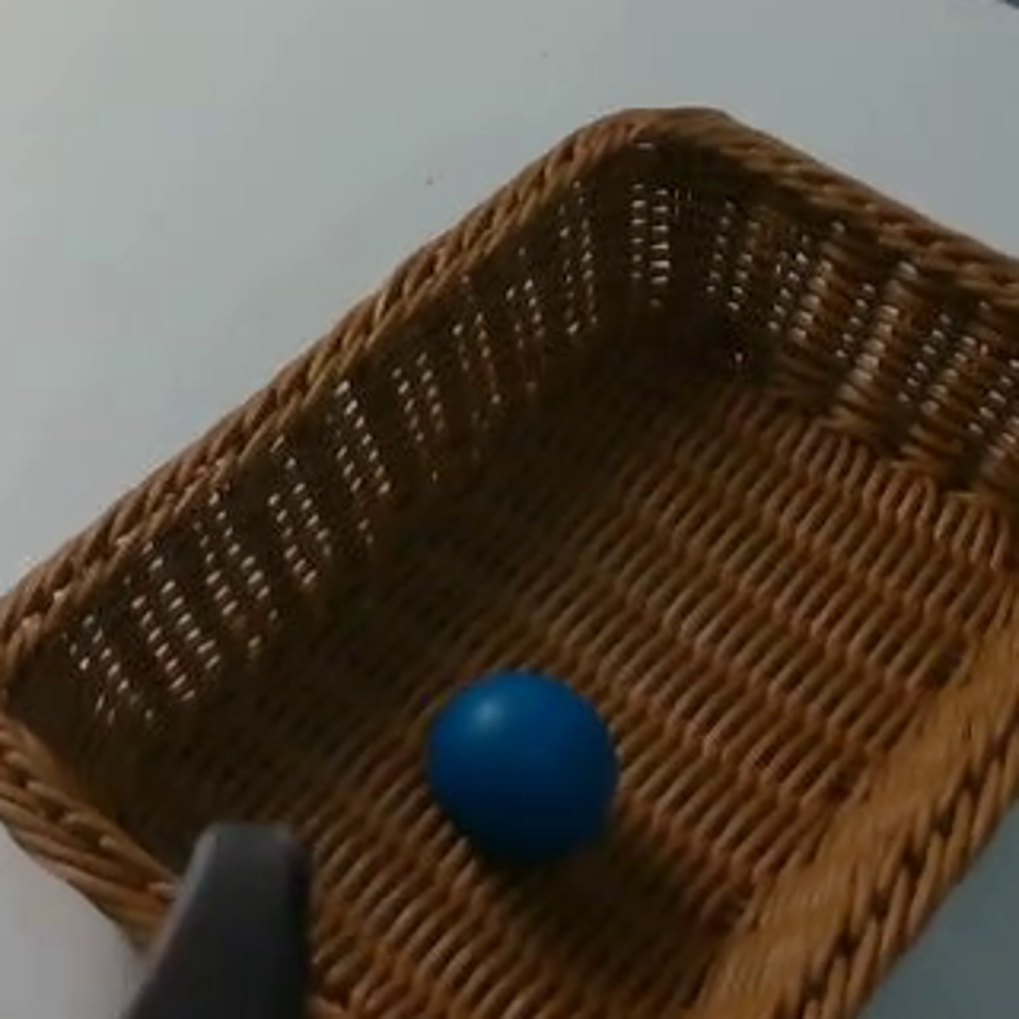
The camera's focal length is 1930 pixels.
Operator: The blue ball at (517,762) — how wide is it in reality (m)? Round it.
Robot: 0.04 m
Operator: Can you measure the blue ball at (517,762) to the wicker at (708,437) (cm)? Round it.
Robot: 15 cm
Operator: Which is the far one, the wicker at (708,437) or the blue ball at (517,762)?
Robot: the wicker
